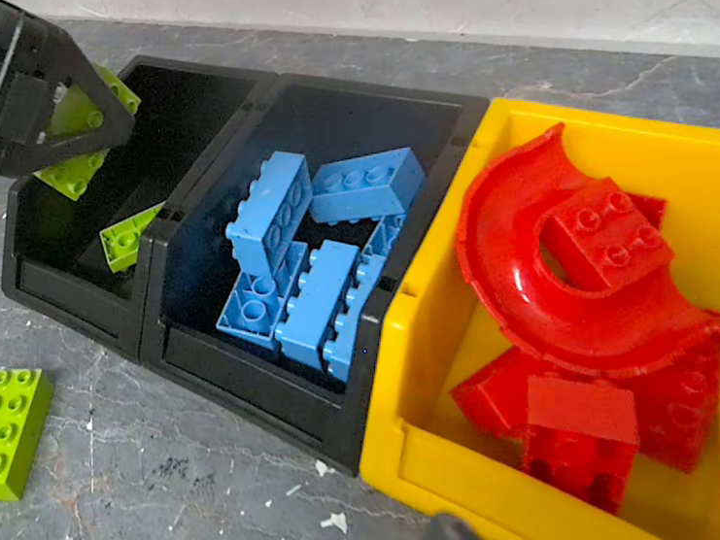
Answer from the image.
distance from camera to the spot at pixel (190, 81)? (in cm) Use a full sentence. Measured from the camera, the spot at pixel (190, 81) is 42.5 cm away.
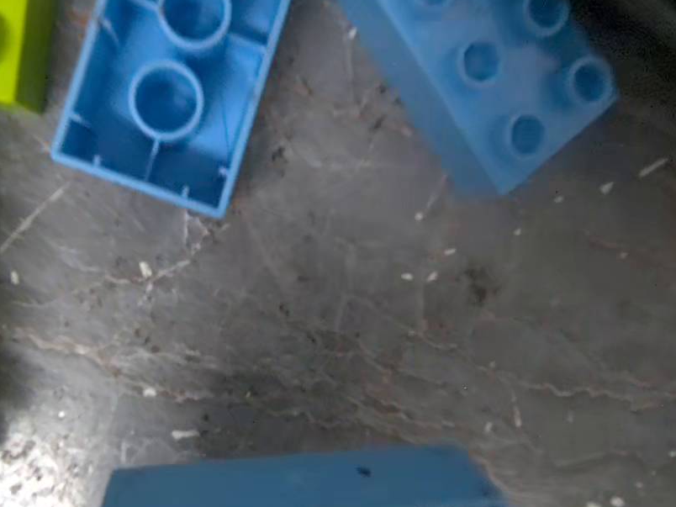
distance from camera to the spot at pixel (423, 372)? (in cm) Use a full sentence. Measured from the camera, the spot at pixel (423, 372) is 13.8 cm away.
